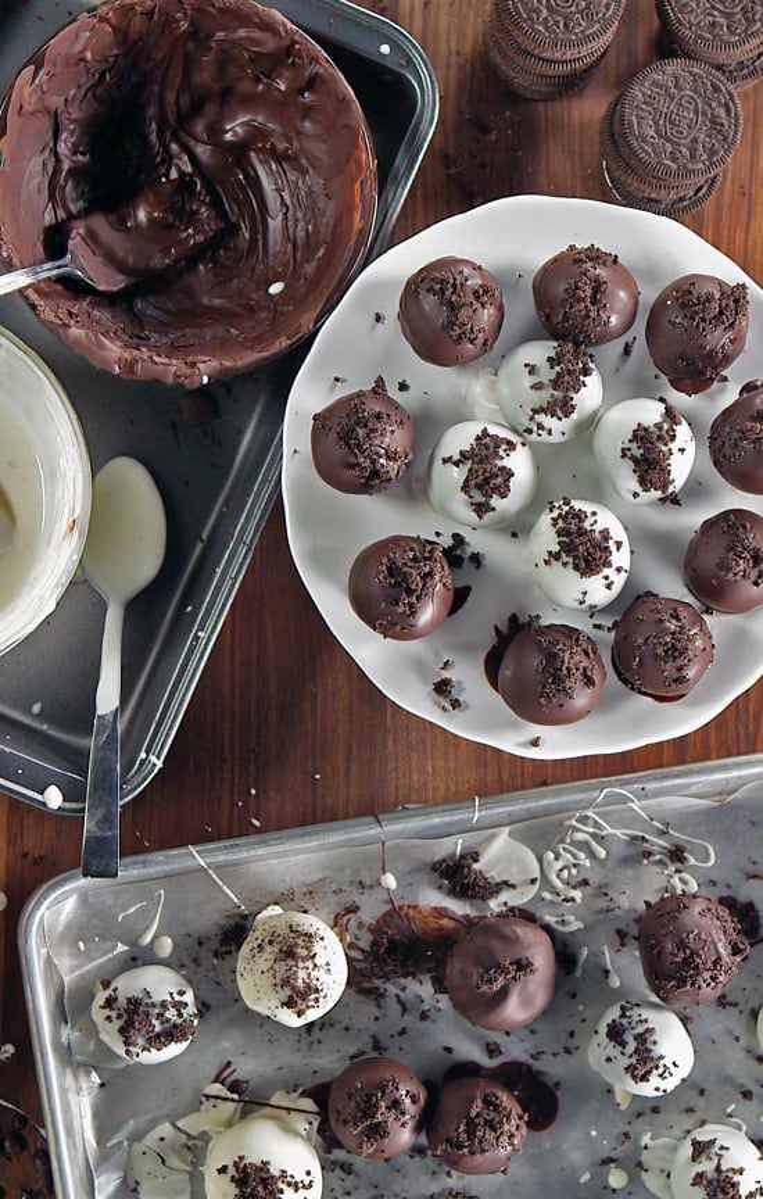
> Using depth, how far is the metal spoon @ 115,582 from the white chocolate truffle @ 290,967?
About 14.6 centimetres.
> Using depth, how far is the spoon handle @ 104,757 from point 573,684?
About 15.7 centimetres.
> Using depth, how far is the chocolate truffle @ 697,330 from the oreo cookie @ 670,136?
About 7.1 centimetres.
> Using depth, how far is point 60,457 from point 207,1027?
About 21.5 centimetres.
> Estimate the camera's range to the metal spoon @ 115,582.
Roughly 60.9 centimetres.
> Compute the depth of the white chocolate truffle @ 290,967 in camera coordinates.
62.3 centimetres or so.
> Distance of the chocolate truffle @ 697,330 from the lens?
I'd estimate 58.2 centimetres.
